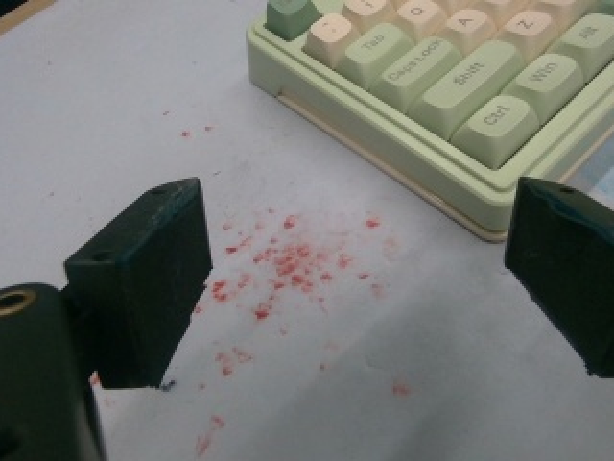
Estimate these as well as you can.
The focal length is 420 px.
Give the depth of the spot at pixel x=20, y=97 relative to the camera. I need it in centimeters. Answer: About 27.1 centimeters.
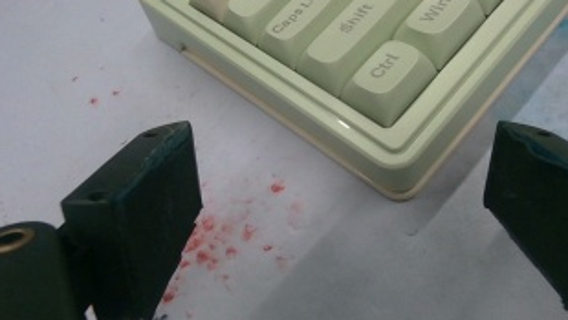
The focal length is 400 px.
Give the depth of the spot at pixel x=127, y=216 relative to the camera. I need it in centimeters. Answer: About 7.3 centimeters.
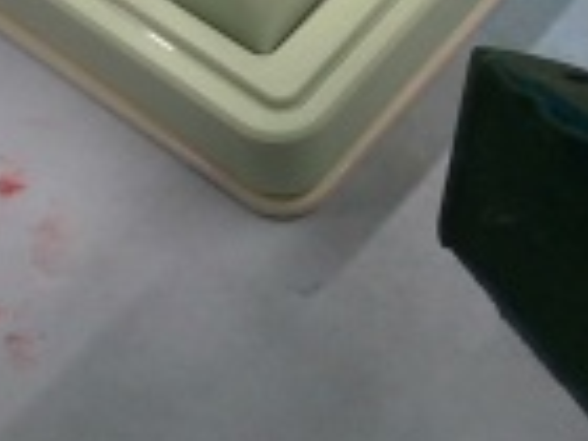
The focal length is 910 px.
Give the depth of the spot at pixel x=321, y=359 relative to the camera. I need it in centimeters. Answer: About 12.4 centimeters.
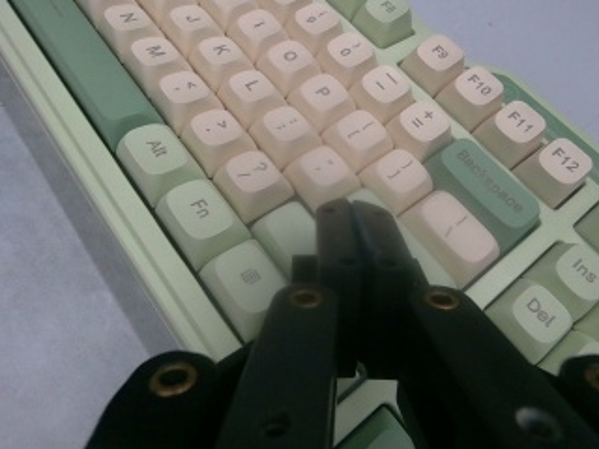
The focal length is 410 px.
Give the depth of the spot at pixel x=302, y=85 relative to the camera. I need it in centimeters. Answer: About 13.6 centimeters.
